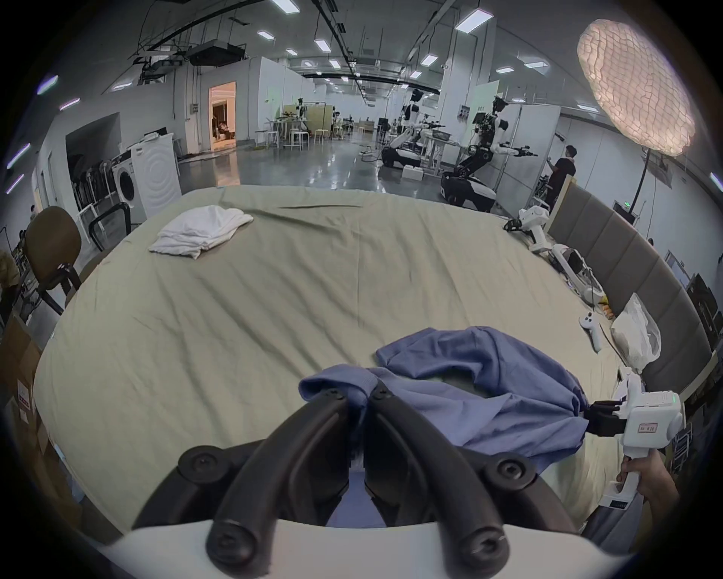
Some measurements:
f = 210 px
estimated depth of point (261,115) = 425.1 cm
estimated 3D distance, point (253,346) to point (479,154) = 282.6 cm
point (261,115)–point (284,242) distance = 667.9 cm
range to point (519,188) = 219.3 cm
point (479,154) vs point (367,433) depth delta = 185.9 cm
farther from camera (point (253,346) vs point (350,319)) = Point (350,319)
point (284,242) depth = 47.6 cm
